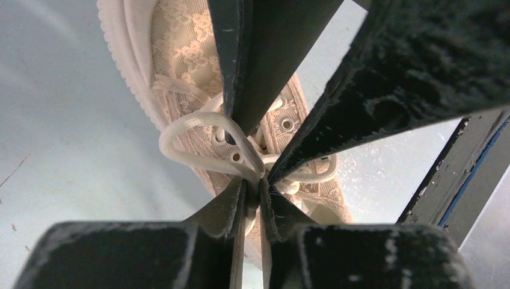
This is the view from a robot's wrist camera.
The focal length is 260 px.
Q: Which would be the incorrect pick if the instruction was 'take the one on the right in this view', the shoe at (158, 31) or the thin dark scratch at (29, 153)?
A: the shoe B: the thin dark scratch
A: B
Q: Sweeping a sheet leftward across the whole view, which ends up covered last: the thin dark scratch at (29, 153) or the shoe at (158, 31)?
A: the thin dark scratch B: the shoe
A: A
